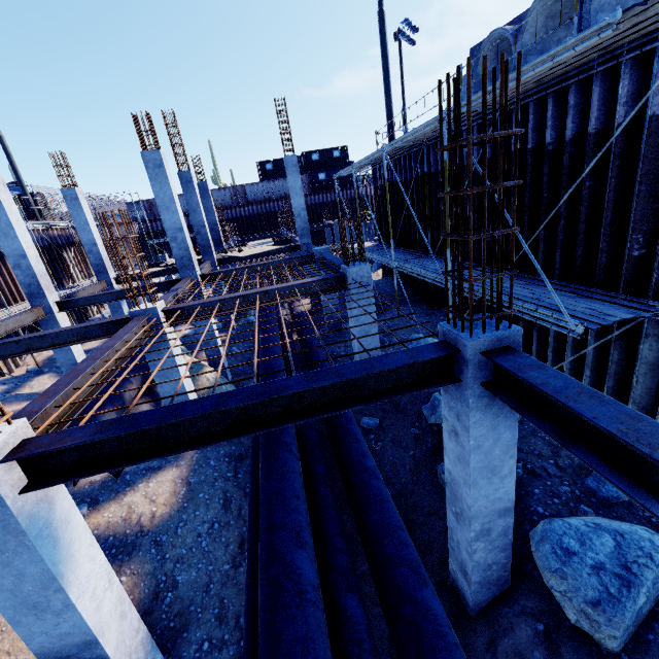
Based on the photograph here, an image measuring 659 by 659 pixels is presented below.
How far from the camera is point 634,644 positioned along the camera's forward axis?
3.69 meters

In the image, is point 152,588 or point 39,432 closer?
point 39,432

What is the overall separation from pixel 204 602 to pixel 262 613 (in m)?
3.34

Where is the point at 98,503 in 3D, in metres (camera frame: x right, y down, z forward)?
(-5.06, 3.79, 7.21)

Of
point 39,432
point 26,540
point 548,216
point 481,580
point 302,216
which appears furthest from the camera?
point 302,216

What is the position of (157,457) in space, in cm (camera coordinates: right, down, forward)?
(-165, 123, 315)

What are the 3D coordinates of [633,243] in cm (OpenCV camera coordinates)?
(528, -149, 571)

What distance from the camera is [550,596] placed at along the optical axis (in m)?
4.32

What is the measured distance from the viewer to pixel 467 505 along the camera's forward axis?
13.4ft

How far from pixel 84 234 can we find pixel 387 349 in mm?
14779

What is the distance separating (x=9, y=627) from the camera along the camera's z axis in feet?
17.6

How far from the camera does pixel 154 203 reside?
38906mm

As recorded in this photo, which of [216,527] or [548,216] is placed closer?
[216,527]

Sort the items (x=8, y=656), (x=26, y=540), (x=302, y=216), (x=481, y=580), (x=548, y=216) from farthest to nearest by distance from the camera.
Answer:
(x=302, y=216) > (x=548, y=216) > (x=8, y=656) > (x=481, y=580) > (x=26, y=540)

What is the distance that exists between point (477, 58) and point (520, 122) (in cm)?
312

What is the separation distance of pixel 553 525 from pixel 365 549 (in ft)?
7.97

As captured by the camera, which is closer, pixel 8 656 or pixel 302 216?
pixel 8 656

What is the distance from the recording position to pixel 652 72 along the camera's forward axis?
5070mm

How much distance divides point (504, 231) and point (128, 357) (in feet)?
20.2

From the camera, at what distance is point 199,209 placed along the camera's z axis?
51.9 ft

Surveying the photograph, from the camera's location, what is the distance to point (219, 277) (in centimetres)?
1158

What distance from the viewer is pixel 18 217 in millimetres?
10773

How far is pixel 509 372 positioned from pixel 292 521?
3183mm
